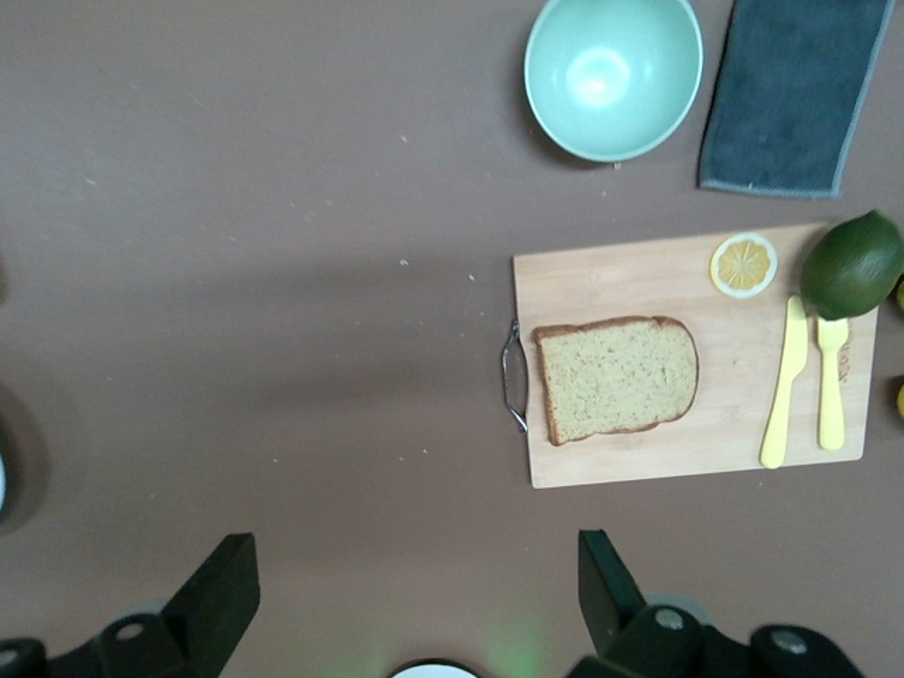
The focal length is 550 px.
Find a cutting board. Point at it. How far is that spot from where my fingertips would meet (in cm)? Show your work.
Where the fingertips would meet: pixel (419, 540), depth ~ 16.4 cm
Cutting board: pixel (657, 276), depth ~ 49.6 cm
Forward = object depth - fingertip depth = 49.6 - 16.4 = 33.2 cm
Right of the fingertips ~ 19.5 cm
Down from the fingertips ~ -11.9 cm
Total distance = sqrt(forward**2 + right**2 + down**2) = sqrt(33.2**2 + 19.5**2 + (-11.9)**2) = 40.3 cm
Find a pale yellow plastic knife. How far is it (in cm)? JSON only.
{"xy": [795, 318], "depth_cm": 50.0}
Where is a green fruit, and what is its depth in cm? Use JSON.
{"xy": [852, 269], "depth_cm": 42.8}
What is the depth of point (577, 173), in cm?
47.8
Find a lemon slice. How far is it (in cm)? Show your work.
Location: (745, 260)
Edges: (719, 290), (767, 242)
Apparent size = sqrt((767 - 719)**2 + (290 - 242)**2) = 68 px
Actual size ~ 5.8 cm
Depth = focal length * actual size / apparent size = 550 * 5.8 / 68 = 46.9 cm
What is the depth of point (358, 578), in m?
0.60
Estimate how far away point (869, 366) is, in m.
0.51
